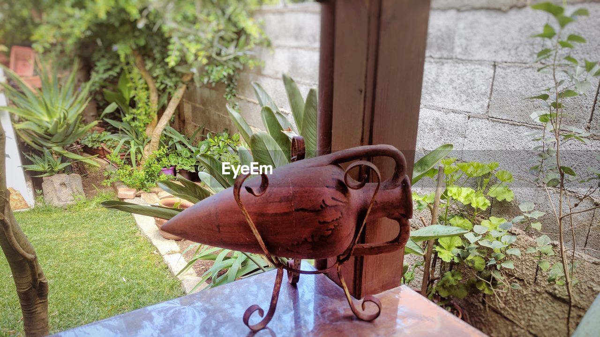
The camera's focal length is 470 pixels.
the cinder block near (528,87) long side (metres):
0.4
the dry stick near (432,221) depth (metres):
2.2
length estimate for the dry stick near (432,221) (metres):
0.6
